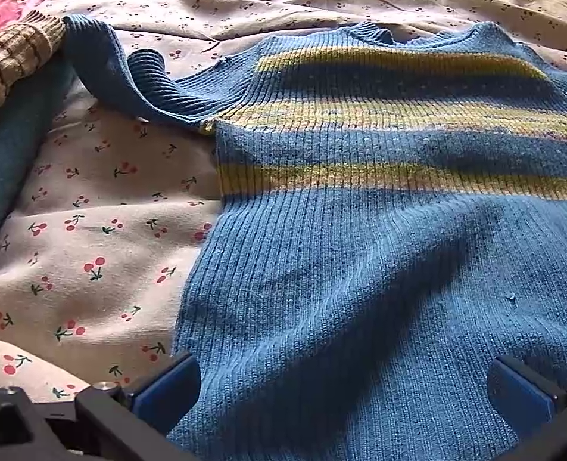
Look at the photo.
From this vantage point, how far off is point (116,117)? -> about 351 mm
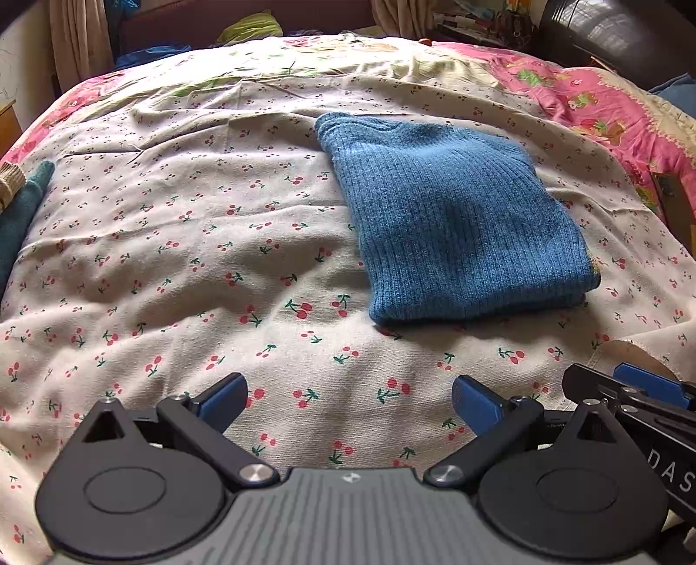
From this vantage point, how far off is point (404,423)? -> about 157 mm
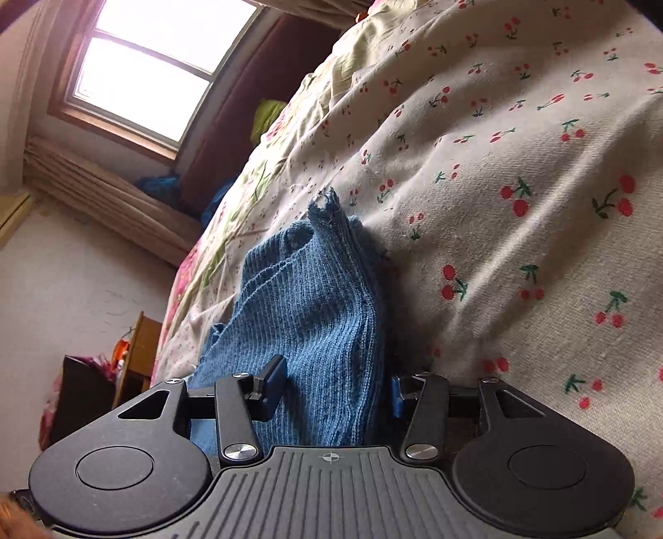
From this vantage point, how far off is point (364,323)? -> about 124 mm
